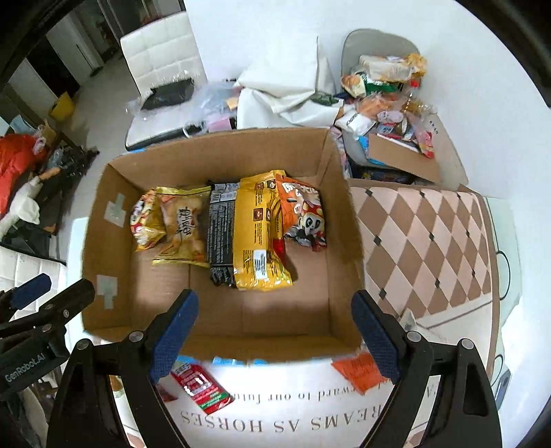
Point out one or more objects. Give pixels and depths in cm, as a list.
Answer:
- checked cloth [424, 241]: 29.6 cm

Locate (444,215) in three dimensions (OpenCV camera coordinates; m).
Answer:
(0.320, -0.035, 0.306)

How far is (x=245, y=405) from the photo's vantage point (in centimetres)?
24.0

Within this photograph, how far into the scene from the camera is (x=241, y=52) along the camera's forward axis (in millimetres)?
606

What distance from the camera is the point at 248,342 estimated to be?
0.232 metres

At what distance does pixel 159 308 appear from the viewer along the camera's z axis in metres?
0.273

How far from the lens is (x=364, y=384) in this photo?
0.240m

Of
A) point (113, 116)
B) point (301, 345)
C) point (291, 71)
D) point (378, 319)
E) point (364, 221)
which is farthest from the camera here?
point (113, 116)

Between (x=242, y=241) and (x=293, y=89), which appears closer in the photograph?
(x=242, y=241)

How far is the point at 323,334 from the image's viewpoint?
0.259m

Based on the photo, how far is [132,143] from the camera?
71.9 cm

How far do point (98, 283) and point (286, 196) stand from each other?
291mm

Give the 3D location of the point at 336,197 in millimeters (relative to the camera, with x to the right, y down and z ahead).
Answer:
(72, -43, 238)

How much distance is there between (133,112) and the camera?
0.747m

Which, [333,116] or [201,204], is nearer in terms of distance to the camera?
[201,204]

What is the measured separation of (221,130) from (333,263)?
66.6 cm

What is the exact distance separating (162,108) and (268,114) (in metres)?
0.529

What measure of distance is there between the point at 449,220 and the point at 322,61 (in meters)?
0.724
